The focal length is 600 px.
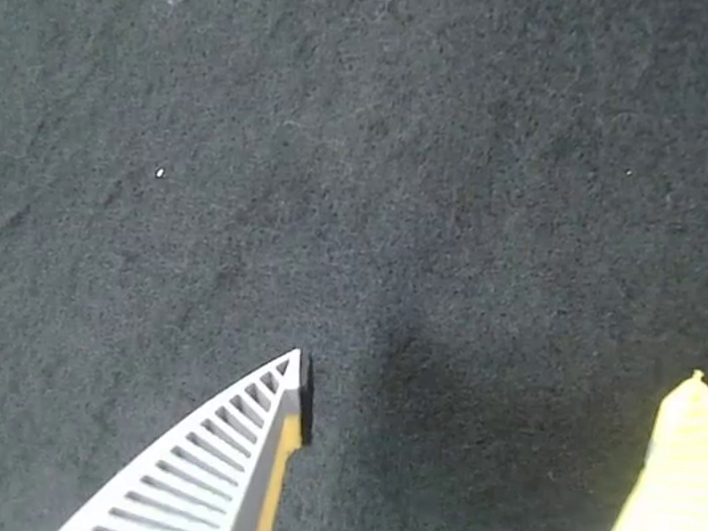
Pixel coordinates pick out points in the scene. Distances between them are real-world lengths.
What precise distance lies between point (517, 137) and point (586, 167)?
17mm

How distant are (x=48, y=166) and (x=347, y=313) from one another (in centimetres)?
9.9

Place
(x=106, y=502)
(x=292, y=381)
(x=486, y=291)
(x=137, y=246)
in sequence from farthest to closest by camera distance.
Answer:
1. (x=137, y=246)
2. (x=486, y=291)
3. (x=292, y=381)
4. (x=106, y=502)

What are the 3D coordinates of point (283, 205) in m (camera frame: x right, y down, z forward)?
(-0.018, -0.015, 0.154)

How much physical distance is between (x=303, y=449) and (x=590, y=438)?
0.212 ft

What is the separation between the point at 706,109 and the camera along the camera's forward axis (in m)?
0.135

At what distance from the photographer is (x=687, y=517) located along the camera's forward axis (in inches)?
3.15

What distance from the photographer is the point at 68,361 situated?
6.40 inches

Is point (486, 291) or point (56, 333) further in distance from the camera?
point (56, 333)

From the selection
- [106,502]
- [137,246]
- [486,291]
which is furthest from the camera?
[137,246]

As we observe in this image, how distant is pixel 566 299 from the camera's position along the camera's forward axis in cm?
13.6

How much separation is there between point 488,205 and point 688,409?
0.060 metres

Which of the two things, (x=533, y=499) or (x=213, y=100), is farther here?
(x=213, y=100)

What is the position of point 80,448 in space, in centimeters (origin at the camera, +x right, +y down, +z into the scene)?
(-7.2, 4.8, 15.8)

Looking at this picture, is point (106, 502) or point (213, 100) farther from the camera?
point (213, 100)

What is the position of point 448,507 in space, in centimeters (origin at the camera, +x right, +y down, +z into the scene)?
(2.1, 5.4, 13.5)

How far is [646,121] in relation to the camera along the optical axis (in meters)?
0.137

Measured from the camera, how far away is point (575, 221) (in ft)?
0.451

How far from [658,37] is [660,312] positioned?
0.203 ft

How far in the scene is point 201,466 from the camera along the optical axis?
9.6cm

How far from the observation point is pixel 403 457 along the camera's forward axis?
139mm

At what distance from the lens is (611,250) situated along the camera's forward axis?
0.443ft
